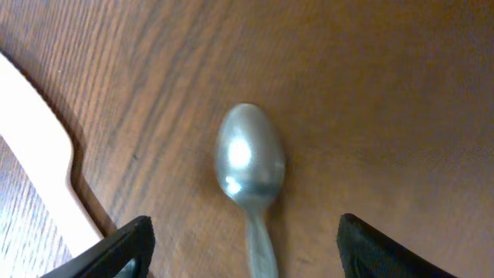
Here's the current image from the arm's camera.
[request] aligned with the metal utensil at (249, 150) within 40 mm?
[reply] yep
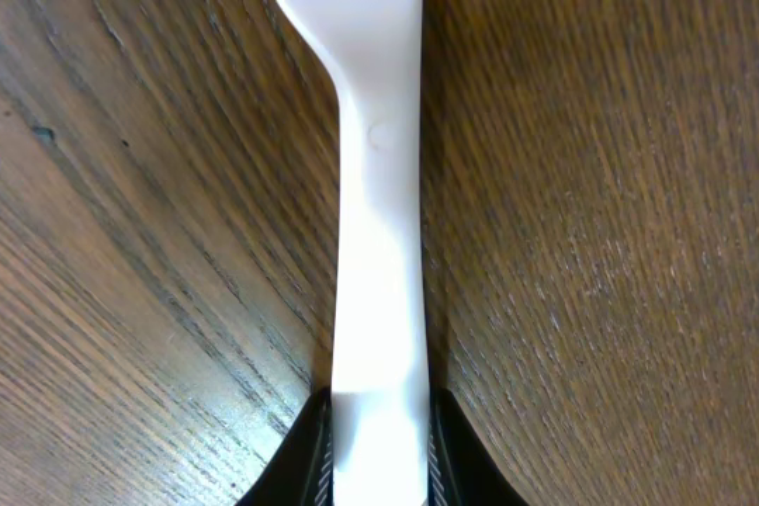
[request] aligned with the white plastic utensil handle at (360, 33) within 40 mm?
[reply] nope
